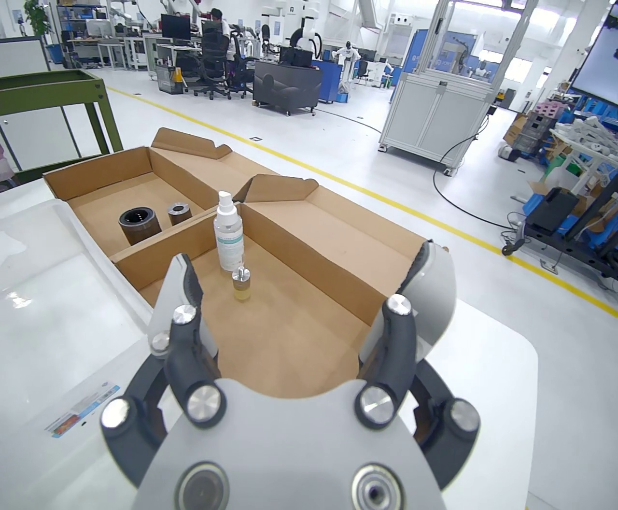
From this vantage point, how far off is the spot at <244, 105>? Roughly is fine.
366 centimeters
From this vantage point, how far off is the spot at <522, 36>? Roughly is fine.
179 centimeters
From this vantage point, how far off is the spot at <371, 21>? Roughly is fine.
554 centimeters
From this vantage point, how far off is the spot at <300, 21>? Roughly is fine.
305 centimeters
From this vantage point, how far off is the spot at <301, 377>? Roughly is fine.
28 centimeters
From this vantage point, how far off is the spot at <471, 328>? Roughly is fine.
36 centimeters
